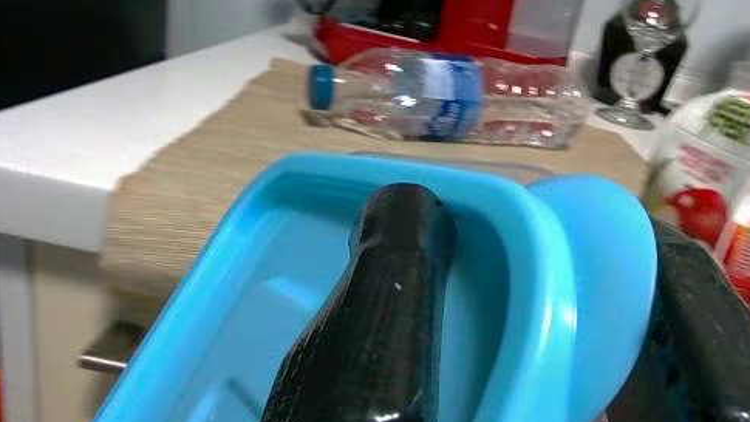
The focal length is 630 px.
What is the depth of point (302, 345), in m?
0.067
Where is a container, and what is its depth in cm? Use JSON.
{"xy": [549, 291], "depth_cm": 7.6}
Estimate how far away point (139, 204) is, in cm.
27.3
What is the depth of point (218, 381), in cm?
14.5
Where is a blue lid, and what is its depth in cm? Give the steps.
Pixel: (322, 74)
Endpoints: (320, 65), (320, 108)
Span in pixels = 108 - 65 = 43 px
True span ≈ 2.8 cm
Distance from the camera = focal length * true span / span in pixels = 630 * 2.8 / 43 = 41.0 cm
